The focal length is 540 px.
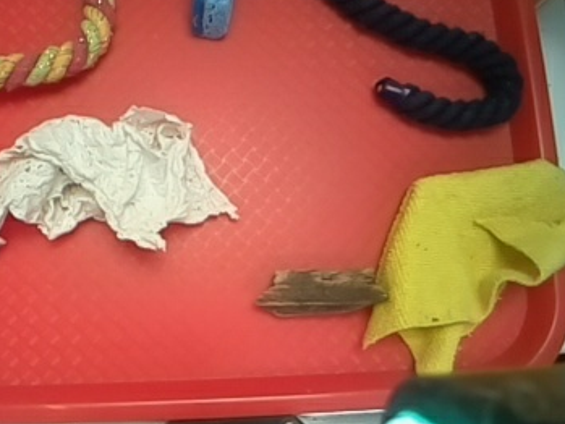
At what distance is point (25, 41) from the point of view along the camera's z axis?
1.044 feet

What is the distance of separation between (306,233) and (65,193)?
0.145 meters

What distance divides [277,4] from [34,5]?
15.3cm

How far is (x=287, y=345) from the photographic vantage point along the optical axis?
31.4 centimetres

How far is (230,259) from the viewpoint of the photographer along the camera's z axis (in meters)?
0.317

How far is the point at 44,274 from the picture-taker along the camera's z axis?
0.295 meters

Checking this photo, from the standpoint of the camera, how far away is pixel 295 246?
0.325m

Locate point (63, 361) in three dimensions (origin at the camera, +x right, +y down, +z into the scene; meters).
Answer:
(-0.125, 0.086, 0.288)

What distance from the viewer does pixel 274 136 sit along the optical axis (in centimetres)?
33.5

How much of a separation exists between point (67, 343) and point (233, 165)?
0.145 meters

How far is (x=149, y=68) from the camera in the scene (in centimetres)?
32.8

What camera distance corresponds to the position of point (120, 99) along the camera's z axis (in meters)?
0.322

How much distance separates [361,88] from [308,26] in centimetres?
5.1

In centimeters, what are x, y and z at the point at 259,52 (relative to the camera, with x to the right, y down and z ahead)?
(-1.4, -9.9, 34.3)

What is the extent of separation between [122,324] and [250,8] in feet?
0.692

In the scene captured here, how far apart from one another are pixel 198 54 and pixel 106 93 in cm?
6.2

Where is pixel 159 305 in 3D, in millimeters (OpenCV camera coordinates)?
(-71, 54, 304)

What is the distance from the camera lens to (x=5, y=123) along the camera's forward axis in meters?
0.306
